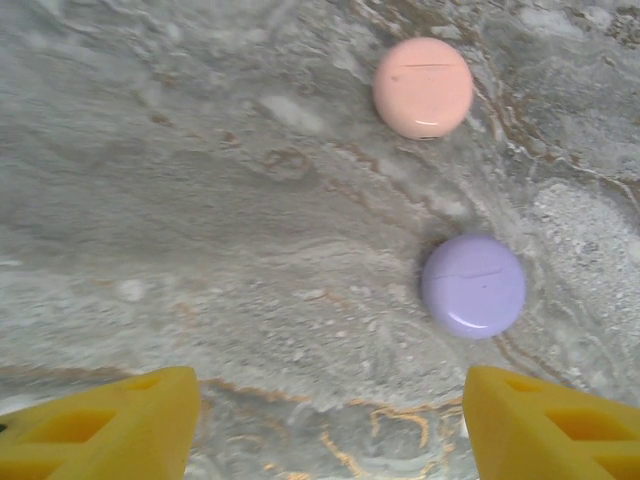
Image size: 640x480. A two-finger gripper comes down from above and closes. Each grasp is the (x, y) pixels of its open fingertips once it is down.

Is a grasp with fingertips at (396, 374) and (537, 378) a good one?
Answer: No

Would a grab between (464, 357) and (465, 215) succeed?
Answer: Yes

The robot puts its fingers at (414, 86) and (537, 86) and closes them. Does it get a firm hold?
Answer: No

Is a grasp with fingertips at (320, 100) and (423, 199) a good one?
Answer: No

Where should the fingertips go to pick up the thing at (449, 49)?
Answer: [[362, 52], [467, 142]]

